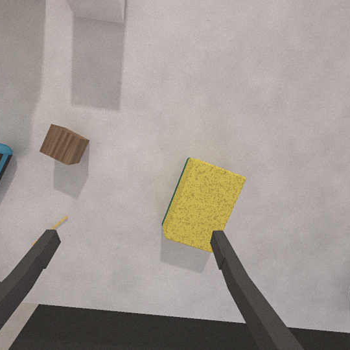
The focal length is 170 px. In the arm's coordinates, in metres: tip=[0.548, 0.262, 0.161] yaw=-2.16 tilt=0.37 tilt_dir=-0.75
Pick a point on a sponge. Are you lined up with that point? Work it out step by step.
Sponge: at (200, 203)
Where the gripper would land: (139, 188)
Error right in the image ≈ 0.063 m
Error up in the image ≈ -0.010 m
Image right, in the arm's axes = (cos(yaw), sin(yaw)) = (cos(-2.16), sin(-2.16)) = (-0.556, -0.831)
Image up, in the arm's axes = (-sin(yaw), cos(yaw)) = (0.831, -0.556)
Move = error right × image right + error up × image up = 0.063 × (-0.556, -0.831) + (-0.010) × (0.831, -0.556) = (-0.043, -0.047) m
Goal = tip + move = (0.548, 0.262) + (-0.043, -0.047) = (0.505, 0.215) m
Length of the move = √((-0.043)² + (-0.047)²) = 0.064 m
Lined up (within 0.02 m)? 0.064 ≥ 0.02, so no
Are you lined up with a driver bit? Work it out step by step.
Driver bit: at (55, 226)
Where the gripper would land: (139, 188)
Error right in the image ≈ -0.098 m
Error up in the image ≈ -0.044 m
Image right, in the arm's axes = (cos(yaw), sin(yaw)) = (cos(-2.16), sin(-2.16)) = (-0.556, -0.831)
Image up, in the arm's axes = (-sin(yaw), cos(yaw)) = (0.831, -0.556)
Move = error right × image right + error up × image up = -0.098 × (-0.556, -0.831) + (-0.044) × (0.831, -0.556) = (0.018, 0.106) m
Goal = tip + move = (0.548, 0.262) + (0.018, 0.106) = (0.566, 0.368) m
Length of the move = √(0.018² + 0.106²) = 0.108 m
Lined up (within 0.02 m)? 0.108 ≥ 0.02, so no
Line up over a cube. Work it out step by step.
Cube: at (64, 145)
Where the gripper would land: (139, 188)
Error right in the image ≈ -0.068 m
Error up in the image ≈ 0.048 m
Image right, in the arm's axes = (cos(yaw), sin(yaw)) = (cos(-2.16), sin(-2.16)) = (-0.556, -0.831)
Image up, in the arm's axes = (-sin(yaw), cos(yaw)) = (0.831, -0.556)
Move = error right × image right + error up × image up = -0.068 × (-0.556, -0.831) + 0.048 × (0.831, -0.556) = (0.078, 0.030) m
Goal = tip + move = (0.548, 0.262) + (0.078, 0.030) = (0.626, 0.292) m
Length of the move = √(0.078² + 0.030²) = 0.084 m
Lined up to begin with (within 0.02 m)? 0.084 ≥ 0.02, so no
